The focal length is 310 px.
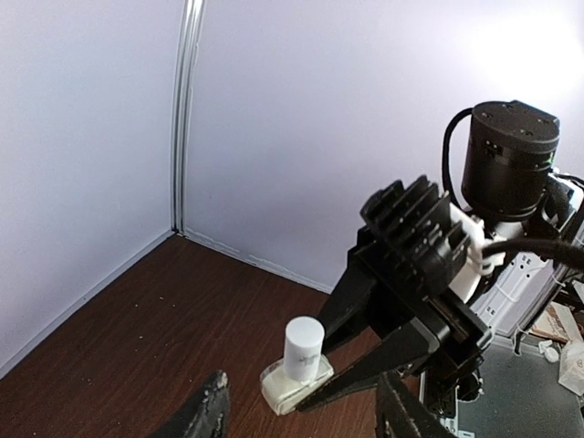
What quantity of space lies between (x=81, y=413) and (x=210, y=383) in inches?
19.30

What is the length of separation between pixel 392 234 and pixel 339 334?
0.098 m

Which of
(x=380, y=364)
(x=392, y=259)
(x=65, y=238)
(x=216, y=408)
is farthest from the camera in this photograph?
(x=65, y=238)

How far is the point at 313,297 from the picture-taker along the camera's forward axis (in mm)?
710

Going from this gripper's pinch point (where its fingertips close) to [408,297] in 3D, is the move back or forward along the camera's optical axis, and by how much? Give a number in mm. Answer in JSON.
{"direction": "forward", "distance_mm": 54}

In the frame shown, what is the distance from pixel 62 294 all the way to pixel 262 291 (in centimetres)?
45.4

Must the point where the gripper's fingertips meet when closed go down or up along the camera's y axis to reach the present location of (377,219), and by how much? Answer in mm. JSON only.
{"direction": "up", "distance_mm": 56}

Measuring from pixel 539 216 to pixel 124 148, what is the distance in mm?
711

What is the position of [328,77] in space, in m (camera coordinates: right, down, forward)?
(0.058, -0.308, 0.573)

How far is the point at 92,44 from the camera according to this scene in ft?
1.292

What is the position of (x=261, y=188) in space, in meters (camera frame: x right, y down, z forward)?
(-0.094, -0.096, 0.734)

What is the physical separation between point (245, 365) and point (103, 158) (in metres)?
0.497

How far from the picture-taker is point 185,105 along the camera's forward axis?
69.0 centimetres

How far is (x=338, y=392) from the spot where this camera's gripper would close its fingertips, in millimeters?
57

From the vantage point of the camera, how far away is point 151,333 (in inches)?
20.66

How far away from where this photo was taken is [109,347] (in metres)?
0.469

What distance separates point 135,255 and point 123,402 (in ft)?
1.325

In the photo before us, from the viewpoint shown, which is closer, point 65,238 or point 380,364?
point 380,364

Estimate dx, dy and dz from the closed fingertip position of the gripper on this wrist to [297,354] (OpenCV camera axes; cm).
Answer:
(-0.2, -0.2, 2.3)

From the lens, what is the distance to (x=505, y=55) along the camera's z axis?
43.4 cm

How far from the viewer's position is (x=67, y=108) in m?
0.404

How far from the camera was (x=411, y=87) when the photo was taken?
0.529m

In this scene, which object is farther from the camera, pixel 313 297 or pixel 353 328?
pixel 313 297

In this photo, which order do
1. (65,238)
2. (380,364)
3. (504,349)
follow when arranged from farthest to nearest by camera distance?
(504,349), (65,238), (380,364)

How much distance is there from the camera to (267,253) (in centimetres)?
80.6

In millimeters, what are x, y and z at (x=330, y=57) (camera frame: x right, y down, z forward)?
(61, -345, 554)

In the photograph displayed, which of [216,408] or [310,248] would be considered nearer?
[216,408]
